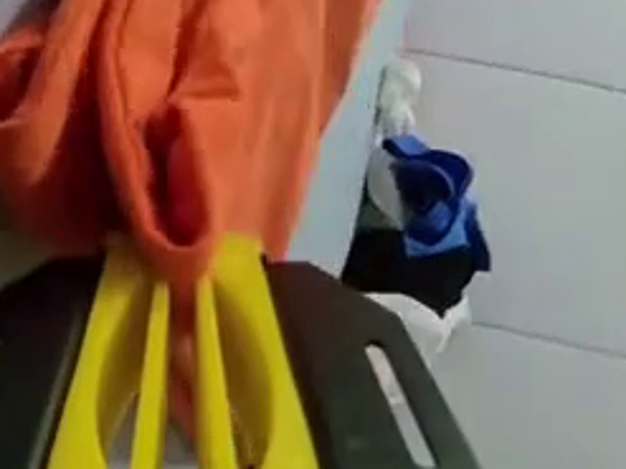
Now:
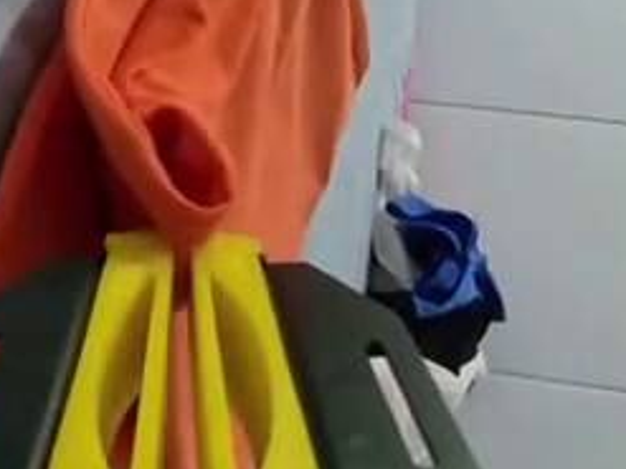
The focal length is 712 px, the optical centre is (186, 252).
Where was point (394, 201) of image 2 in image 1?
[390, 138]
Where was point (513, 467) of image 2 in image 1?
[491, 423]
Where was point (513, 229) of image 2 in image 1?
[501, 185]
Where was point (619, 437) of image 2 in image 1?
[595, 398]
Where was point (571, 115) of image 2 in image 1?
[566, 77]
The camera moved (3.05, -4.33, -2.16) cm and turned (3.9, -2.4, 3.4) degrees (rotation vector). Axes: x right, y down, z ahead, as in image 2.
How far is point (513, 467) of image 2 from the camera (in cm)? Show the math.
Match in image 1: (491, 423)
Lens distortion: too large to triangulate
Estimated depth ≈ 145.3 cm
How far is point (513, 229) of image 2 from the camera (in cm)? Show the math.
Match in image 1: (501, 185)
Lens distortion: too large to triangulate
Estimated depth ≈ 164.9 cm
